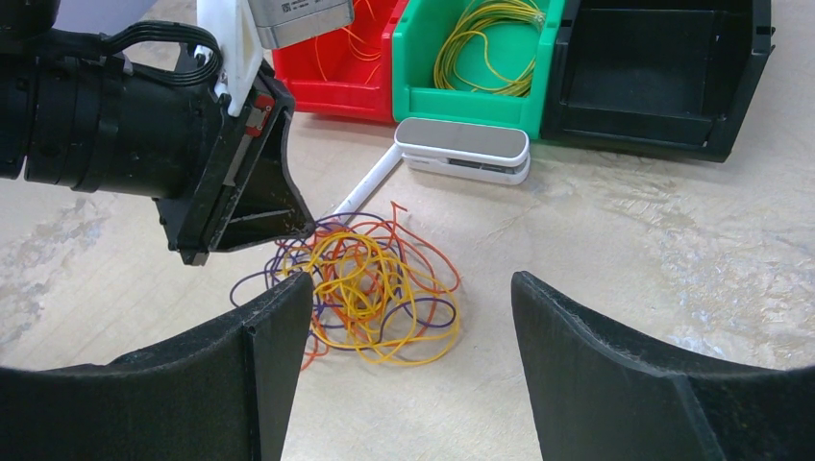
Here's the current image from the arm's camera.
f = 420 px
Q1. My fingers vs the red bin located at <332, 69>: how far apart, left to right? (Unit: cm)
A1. 8.4 centimetres to the left

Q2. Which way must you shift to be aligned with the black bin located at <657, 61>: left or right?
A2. right

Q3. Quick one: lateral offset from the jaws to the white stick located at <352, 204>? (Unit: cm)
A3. 5.1 centimetres to the left

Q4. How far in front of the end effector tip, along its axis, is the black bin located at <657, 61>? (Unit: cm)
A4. ~24.9 centimetres

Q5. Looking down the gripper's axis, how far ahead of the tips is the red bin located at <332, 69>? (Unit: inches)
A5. ~12.6 inches

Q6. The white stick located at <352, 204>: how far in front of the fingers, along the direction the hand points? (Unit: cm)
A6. ~15.7 centimetres

